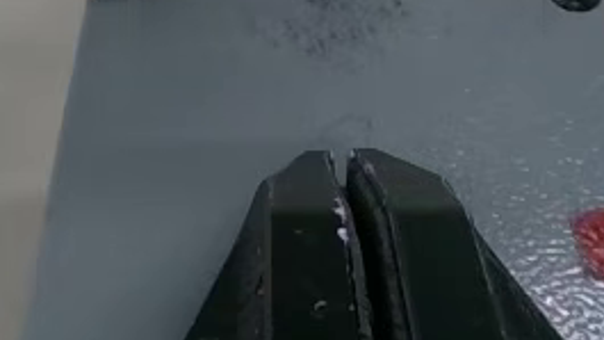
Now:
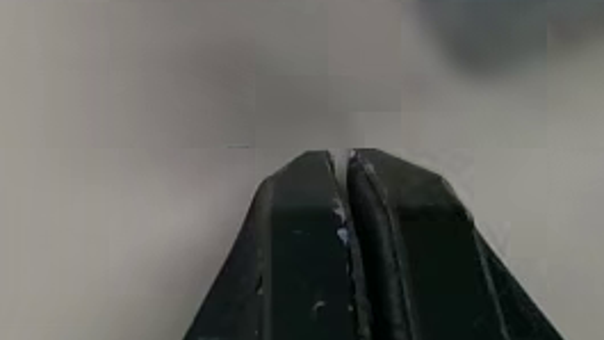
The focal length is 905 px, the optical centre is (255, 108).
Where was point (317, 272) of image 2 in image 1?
on the gripper
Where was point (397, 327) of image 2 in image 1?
on the gripper
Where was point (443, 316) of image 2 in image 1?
on the gripper
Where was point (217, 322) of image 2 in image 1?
on the gripper
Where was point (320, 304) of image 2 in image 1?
on the gripper
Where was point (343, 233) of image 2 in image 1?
on the gripper
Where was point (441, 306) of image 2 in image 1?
on the gripper
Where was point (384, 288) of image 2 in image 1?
on the gripper
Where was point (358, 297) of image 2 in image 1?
on the gripper
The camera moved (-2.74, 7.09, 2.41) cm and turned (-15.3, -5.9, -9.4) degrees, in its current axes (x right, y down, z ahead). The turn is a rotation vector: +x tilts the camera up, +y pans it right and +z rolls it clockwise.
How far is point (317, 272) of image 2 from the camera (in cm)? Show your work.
Same point in image 1: it moves with the camera, so can't triangulate
Depth: about 7.0 cm
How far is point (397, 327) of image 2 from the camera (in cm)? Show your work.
Same point in image 1: it moves with the camera, so can't triangulate
Depth: about 6.7 cm
